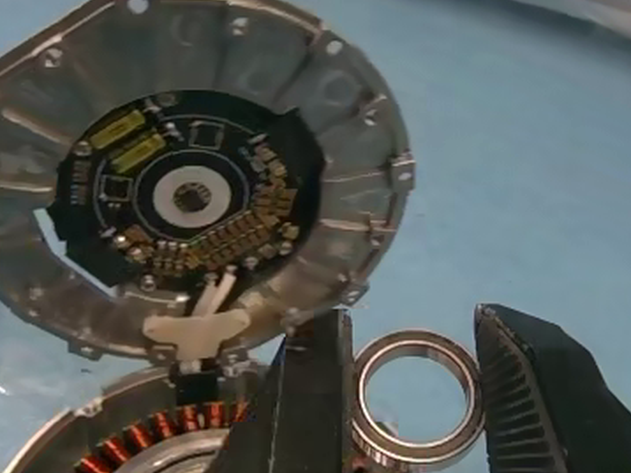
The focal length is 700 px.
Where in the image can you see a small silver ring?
(416, 399)

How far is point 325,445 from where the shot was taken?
0.227ft

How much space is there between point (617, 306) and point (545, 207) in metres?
0.061

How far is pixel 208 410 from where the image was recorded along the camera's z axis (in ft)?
0.578

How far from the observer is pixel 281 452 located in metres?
0.069

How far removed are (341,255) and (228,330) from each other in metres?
0.034

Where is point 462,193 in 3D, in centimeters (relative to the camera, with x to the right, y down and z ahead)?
(6.5, -1.9, 30.5)

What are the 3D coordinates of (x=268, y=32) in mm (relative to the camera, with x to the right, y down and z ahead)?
(-8, -36, 126)

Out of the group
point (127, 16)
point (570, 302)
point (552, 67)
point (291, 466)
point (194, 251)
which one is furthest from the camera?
point (552, 67)

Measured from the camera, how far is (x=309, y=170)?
0.496 ft

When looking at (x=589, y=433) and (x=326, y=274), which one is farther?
(x=326, y=274)

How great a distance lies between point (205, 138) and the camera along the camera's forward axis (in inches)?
5.60

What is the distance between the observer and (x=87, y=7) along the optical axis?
11.6 cm

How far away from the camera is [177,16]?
0.120 m

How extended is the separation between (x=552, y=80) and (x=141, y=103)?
1.070 ft

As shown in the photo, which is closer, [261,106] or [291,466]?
[291,466]

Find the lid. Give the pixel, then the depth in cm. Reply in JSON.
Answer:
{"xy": [175, 195], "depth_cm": 14.9}

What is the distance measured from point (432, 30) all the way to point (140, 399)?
34.0 cm

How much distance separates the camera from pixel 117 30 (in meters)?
0.120
